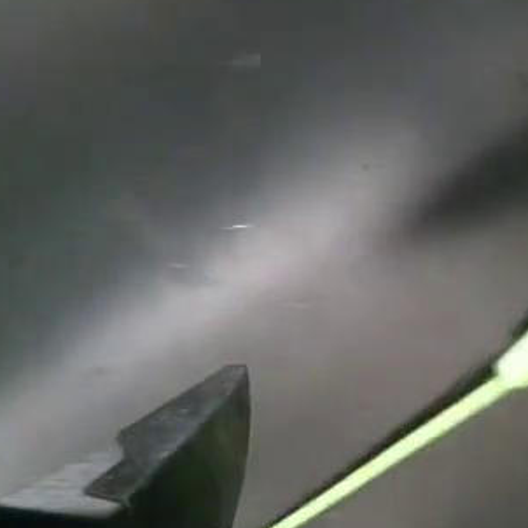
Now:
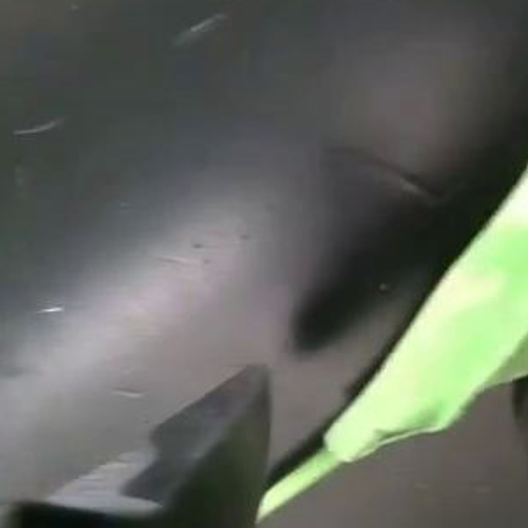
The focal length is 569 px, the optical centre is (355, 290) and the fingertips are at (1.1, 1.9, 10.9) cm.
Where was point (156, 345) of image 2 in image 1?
[326, 257]
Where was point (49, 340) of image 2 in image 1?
[232, 253]
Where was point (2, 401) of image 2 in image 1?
[184, 310]
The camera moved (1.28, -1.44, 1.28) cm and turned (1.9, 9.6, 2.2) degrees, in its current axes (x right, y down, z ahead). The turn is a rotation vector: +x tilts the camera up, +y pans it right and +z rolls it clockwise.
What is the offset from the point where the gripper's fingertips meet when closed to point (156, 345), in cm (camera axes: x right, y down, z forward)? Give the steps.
In image 1: (326, 257)
Lens distortion: small
Corrected for the turn = (326, 257) rotated by (-1.9, -9.6, -2.2) degrees = (228, 278)
Parallax in x = 228 - 156 = 72 px
Pixels from centre = 228 - 355 = -127 px
Depth = (focal length * move right - pixels from centre * move ahead) / parallax = (569 * 1.28 - (-127) * 1.28) / 72 = (728.32 - (-162.56)) / 72 = 890.88 / 72 = 12.4 cm
Right of the camera = (x - centre x) * depth / focal length = (156 - 355) * 12.4 / 569 = -4.3 cm
Down from the camera = (y - centre y) * depth / focal length = (345 - 290) * 12.4 / 569 = 1.2 cm
Offset = (right, down, depth) - fingertips = (-4.3, 1.2, 12.4) - (1.1, 1.9, 10.9) = (-5.4, -0.7, 1.5) cm
Between the fingers? no
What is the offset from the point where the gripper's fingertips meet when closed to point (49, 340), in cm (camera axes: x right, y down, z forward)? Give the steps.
In image 1: (232, 253)
Lens distortion: small
Corrected for the turn = (232, 253) rotated by (-1.9, -9.6, -2.2) degrees = (127, 277)
Parallax in x = 127 - 49 = 78 px
Pixels from centre = 127 - 355 = -228 px
Depth = (focal length * move right - pixels from centre * move ahead) / parallax = (569 * 1.28 - (-228) * 1.28) / 78 = (728.32 - (-291.84)) / 78 = 1020.16 / 78 = 13.1 cm
Right of the camera = (x - centre x) * depth / focal length = (49 - 355) * 13.1 / 569 = -7.0 cm
Down from the camera = (y - centre y) * depth / focal length = (340 - 290) * 13.1 / 569 = 1.2 cm
Offset = (right, down, depth) - fingertips = (-7.0, 1.2, 13.1) - (1.1, 1.9, 10.9) = (-8.1, -0.7, 2.2) cm
Between the fingers? no
